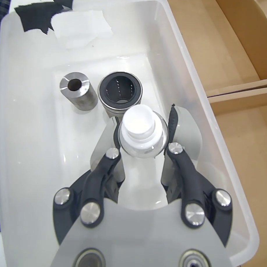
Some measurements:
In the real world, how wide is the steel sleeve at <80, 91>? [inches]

1.4 inches

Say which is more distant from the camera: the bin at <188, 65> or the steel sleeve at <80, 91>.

The steel sleeve is further away.

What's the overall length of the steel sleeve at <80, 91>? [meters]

I'd guess 0.057 meters.

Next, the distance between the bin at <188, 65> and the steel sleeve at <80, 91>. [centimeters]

Just about 13.5 centimeters.

